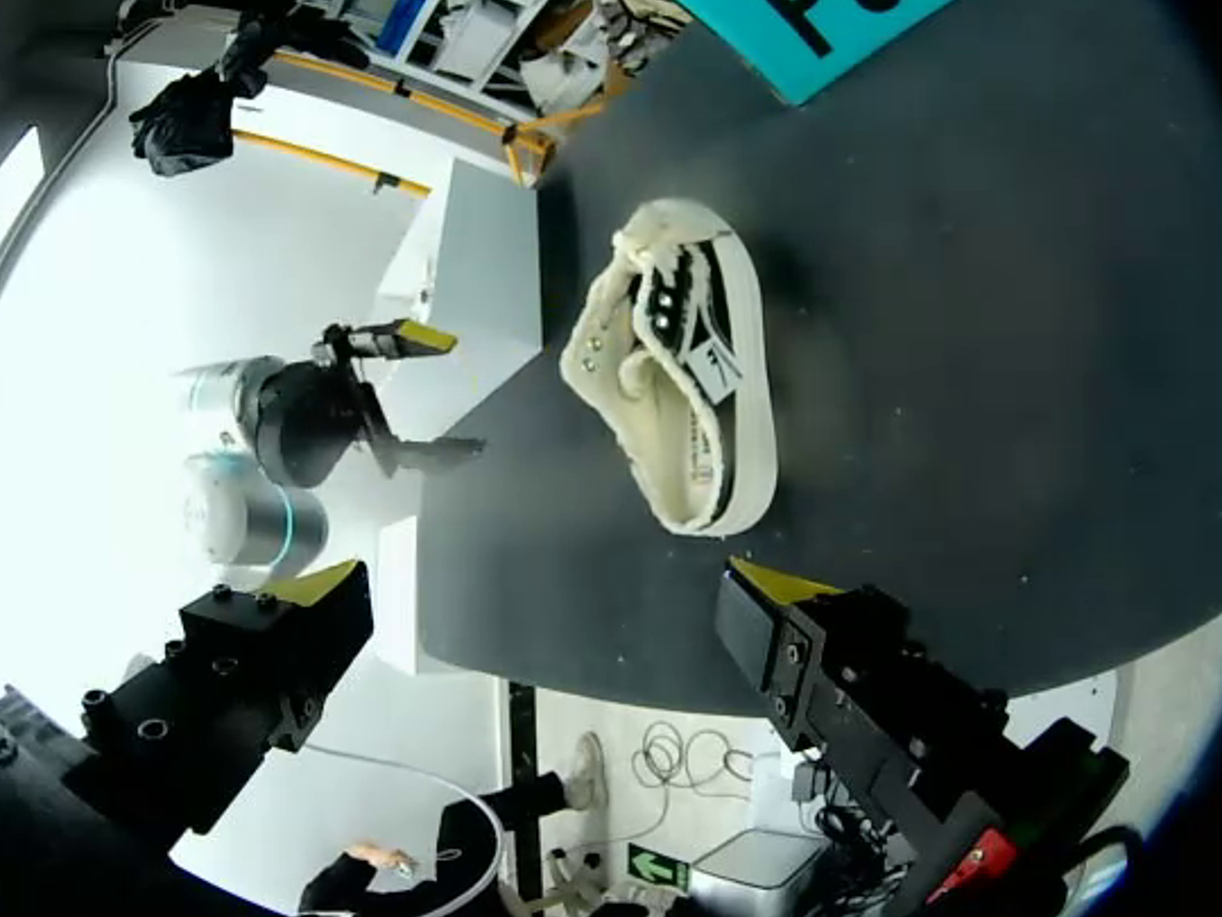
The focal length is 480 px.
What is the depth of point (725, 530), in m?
0.268
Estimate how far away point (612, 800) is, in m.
1.147
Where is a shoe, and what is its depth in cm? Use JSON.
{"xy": [664, 352], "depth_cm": 25.8}
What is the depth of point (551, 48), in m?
1.961
